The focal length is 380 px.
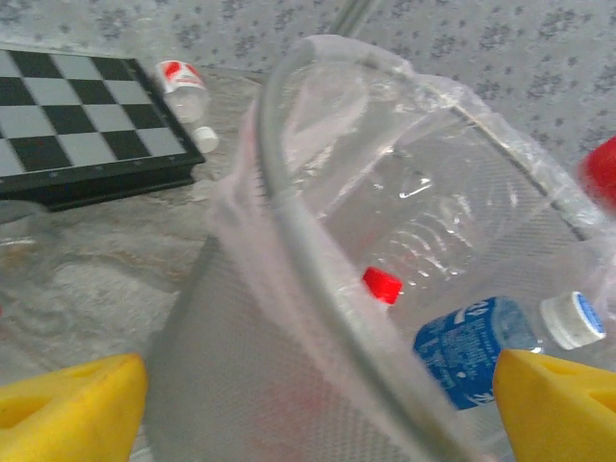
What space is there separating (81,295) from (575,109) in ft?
2.244

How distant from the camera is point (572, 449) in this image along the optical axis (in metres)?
0.066

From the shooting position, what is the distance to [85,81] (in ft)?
1.370

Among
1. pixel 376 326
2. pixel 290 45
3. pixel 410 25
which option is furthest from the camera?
pixel 290 45

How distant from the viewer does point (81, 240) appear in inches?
14.03

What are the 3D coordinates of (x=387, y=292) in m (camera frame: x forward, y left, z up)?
(0.270, -0.053, -0.043)

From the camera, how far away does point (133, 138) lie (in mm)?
408

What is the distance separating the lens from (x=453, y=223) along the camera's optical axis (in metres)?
0.290

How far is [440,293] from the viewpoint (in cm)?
29.4

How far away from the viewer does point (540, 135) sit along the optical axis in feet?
1.961

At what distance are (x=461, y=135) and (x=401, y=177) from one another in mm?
54

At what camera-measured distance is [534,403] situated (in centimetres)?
7.7

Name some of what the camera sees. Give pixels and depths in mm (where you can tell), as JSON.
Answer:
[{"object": "red-capped bottle", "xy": [383, 285], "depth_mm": 271}, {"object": "bag-lined wall", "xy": [240, 385]}, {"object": "red-labelled bottle", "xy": [179, 81], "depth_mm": 475}, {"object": "blue-labelled bottle", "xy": [476, 351], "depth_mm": 243}]

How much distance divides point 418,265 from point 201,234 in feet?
0.830

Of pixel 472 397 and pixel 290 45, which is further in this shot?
pixel 290 45

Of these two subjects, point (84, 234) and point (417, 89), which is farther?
point (84, 234)

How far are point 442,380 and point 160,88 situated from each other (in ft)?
1.499

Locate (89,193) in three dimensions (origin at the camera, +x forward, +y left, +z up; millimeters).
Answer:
(369, 221, 37)
